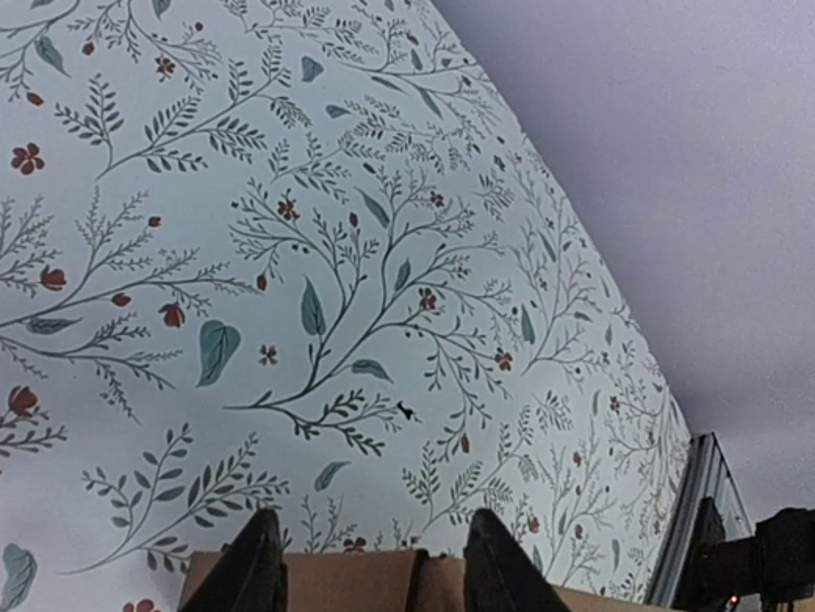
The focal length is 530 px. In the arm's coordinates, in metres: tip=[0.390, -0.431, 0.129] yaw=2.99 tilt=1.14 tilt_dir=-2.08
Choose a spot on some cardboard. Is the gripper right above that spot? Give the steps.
Cardboard: pixel (368, 597)
Where the gripper would land: (168, 540)
Gap right in the picture ≈ 0.010 m
Gap up in the picture ≈ -0.013 m
Picture right, in the arm's axes = (cos(yaw), sin(yaw)) = (cos(2.99), sin(2.99)) = (-0.989, 0.151)
Picture up, in the arm's axes = (-sin(yaw), cos(yaw)) = (-0.151, -0.989)
Move = gap right × picture right + gap up × picture up = 0.010 × (-0.989, 0.151) + (-0.013) × (-0.151, -0.989) = (-0.008, 0.014) m
Goal = tip + move = (0.390, -0.431) + (-0.008, 0.014) = (0.382, -0.417) m
Length of the move = √((-0.008)² + 0.014²) = 0.016 m
Lined up (within 0.02 m)? 0.016 < 0.02, so yes
